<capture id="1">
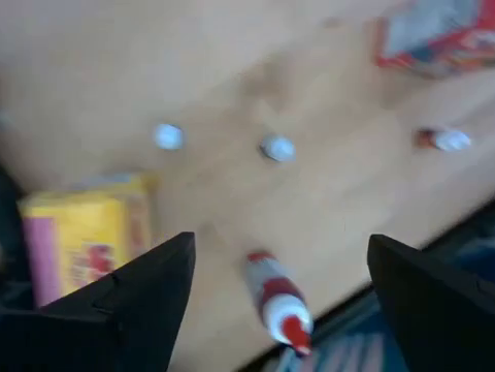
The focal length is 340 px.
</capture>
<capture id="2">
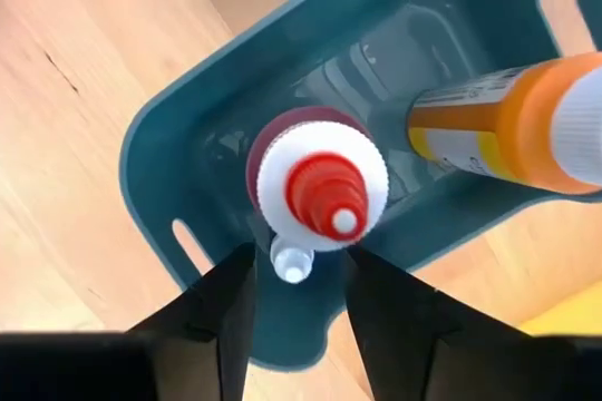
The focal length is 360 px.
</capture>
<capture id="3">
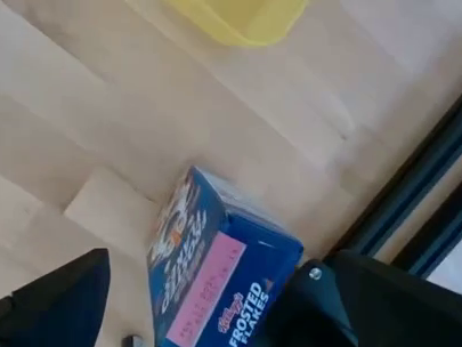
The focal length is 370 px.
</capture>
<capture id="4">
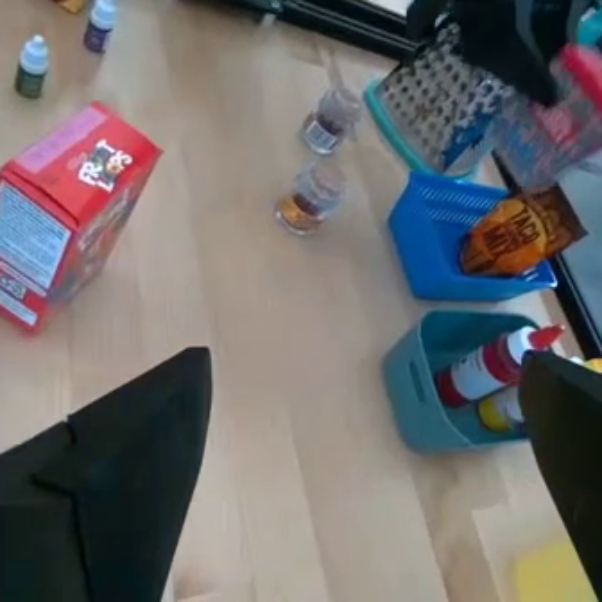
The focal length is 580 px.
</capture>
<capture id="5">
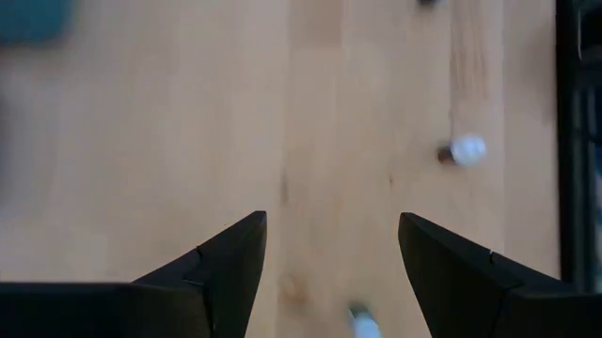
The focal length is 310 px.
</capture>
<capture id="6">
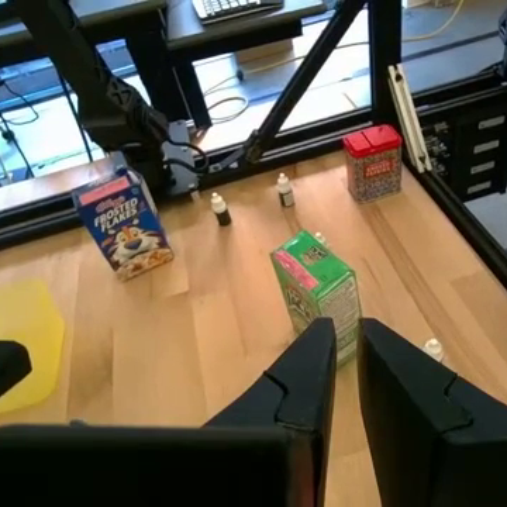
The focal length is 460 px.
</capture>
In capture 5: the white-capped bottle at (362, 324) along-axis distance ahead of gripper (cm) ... 7.1
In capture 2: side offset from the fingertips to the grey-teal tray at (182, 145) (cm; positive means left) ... 4.7
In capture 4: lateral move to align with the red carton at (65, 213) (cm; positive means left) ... 12.3
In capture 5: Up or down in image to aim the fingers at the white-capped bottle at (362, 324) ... down
